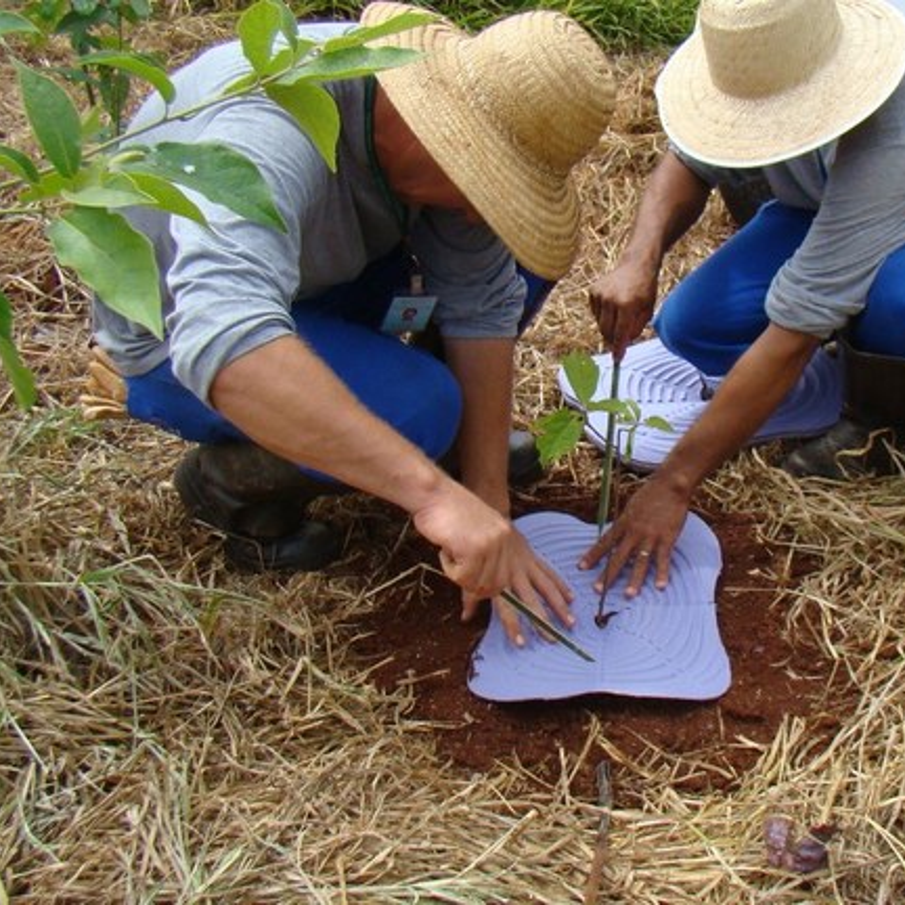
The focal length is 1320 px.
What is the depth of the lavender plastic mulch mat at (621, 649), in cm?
190.7
